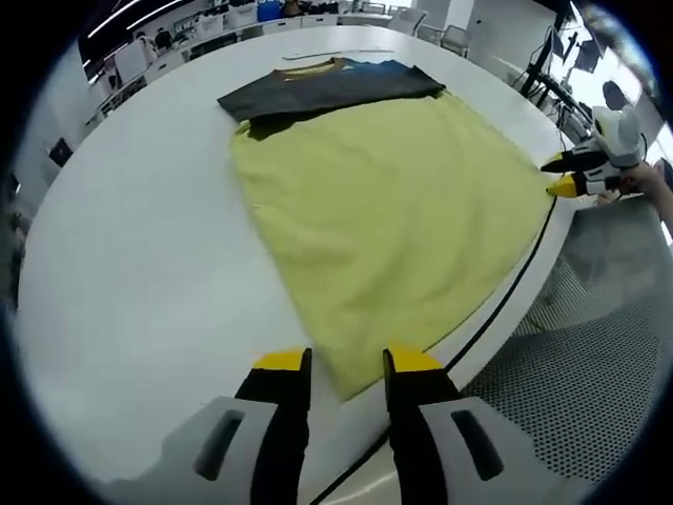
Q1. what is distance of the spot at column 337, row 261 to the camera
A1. 142 mm.

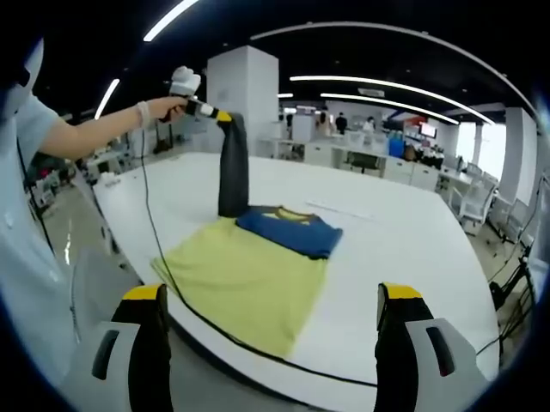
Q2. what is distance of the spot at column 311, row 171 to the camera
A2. 1098 mm.

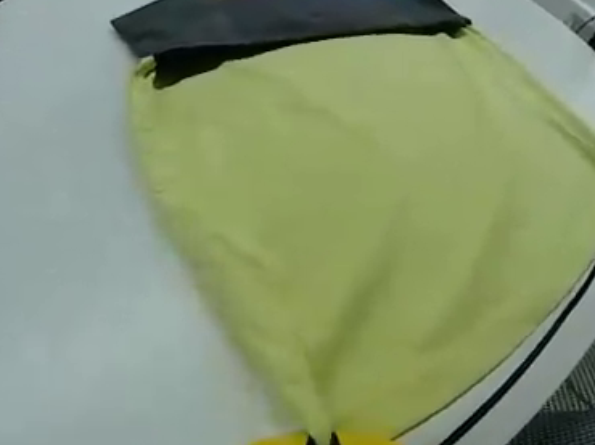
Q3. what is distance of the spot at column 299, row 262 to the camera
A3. 142 mm.

